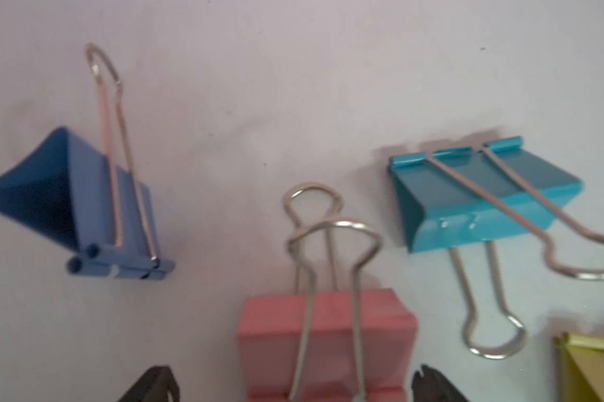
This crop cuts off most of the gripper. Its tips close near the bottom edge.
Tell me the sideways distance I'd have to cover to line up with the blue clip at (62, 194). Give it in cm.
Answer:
Approximately 5.5 cm to the left.
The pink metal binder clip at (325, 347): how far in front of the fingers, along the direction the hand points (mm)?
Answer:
Around 6 mm forward.
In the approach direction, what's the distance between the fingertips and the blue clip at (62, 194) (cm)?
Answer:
Close to 1.4 cm.
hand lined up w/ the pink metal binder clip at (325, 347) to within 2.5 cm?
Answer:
Yes.
